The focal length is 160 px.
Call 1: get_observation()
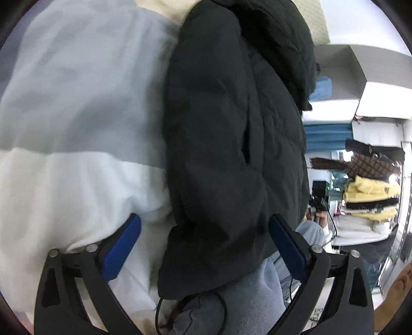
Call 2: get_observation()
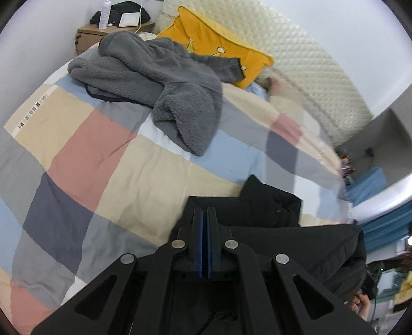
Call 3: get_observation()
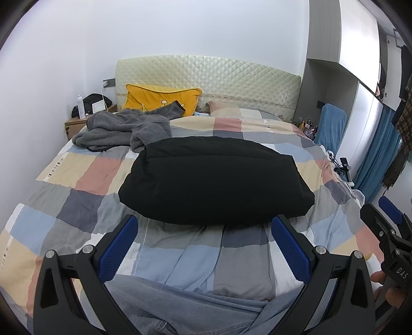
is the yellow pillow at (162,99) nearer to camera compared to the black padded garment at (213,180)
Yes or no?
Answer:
No
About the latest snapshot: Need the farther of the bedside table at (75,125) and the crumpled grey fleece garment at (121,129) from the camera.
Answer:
The bedside table
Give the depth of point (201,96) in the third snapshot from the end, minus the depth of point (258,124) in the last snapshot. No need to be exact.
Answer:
-0.89 meters
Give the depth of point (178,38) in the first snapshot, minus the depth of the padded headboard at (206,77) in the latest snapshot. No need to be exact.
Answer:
-1.02 meters
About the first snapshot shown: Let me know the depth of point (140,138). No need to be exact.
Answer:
0.10 meters
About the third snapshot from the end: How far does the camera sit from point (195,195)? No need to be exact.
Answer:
0.10 meters
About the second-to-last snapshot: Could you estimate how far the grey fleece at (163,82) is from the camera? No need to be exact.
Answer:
0.43 meters
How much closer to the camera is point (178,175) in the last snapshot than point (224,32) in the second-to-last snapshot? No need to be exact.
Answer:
0.29 meters
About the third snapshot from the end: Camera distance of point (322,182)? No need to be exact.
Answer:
0.48 meters
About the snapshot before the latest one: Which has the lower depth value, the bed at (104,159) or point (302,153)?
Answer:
The bed at (104,159)
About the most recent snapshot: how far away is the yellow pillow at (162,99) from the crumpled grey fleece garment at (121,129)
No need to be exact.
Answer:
0.50 meters
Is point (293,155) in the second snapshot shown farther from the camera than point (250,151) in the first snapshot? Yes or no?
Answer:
Yes
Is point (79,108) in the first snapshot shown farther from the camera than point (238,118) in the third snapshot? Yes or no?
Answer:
No
